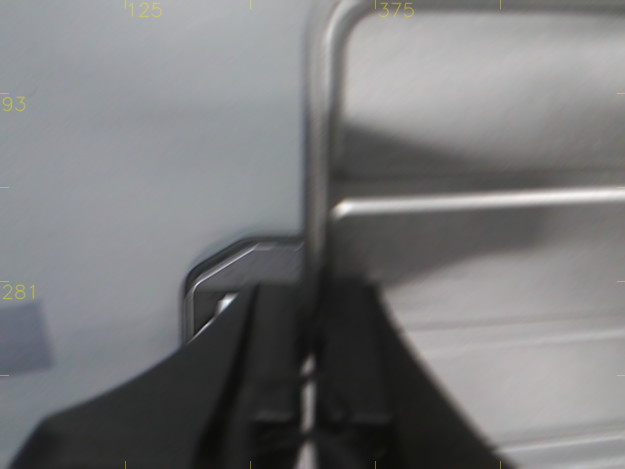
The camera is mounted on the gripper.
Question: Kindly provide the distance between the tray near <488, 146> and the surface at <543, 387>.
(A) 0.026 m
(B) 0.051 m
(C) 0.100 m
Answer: C

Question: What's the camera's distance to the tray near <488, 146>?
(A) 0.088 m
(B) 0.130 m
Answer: B

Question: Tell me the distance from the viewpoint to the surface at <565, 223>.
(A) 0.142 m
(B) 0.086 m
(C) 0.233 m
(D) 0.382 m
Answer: A

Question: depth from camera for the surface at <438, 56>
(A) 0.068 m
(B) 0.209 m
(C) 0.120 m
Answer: C

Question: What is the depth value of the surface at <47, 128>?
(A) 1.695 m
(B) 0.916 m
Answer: B

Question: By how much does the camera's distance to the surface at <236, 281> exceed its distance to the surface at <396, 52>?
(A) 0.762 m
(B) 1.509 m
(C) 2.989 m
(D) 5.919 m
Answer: A

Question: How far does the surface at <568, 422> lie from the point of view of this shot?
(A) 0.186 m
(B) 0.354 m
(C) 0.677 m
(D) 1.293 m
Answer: A

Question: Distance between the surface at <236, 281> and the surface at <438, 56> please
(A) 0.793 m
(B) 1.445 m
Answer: A

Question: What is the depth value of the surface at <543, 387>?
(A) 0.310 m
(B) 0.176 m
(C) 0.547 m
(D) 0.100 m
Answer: B

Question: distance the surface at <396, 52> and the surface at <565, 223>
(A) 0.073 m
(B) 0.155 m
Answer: A

